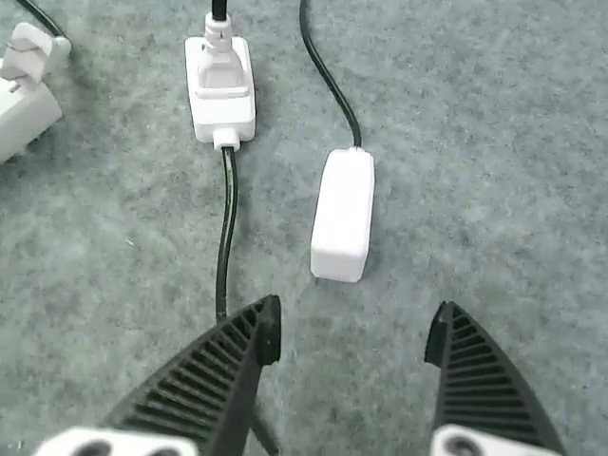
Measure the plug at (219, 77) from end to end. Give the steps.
True size ~ 5.3 cm
Edges: (214, 20), (226, 145)
Size in the image = sqrt((226 - 214)**2 + (145 - 20)**2) = 126 px
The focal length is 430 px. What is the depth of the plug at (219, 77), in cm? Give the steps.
Distance = focal length * true size / size in the image = 430 * 5.3 / 126 = 18.1 cm
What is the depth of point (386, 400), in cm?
16.4
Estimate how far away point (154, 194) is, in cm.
18.9
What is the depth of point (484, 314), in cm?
18.4
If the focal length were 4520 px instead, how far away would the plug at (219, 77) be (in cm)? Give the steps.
Distance = focal length * true size / size in the image = 4520 * 5.3 / 126 = 190.1 cm
